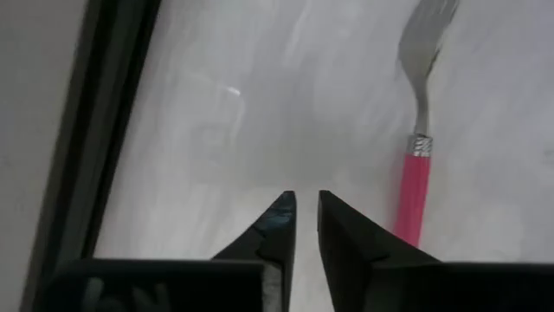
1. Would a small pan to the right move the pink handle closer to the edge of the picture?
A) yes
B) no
B
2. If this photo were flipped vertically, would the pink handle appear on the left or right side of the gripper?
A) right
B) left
A
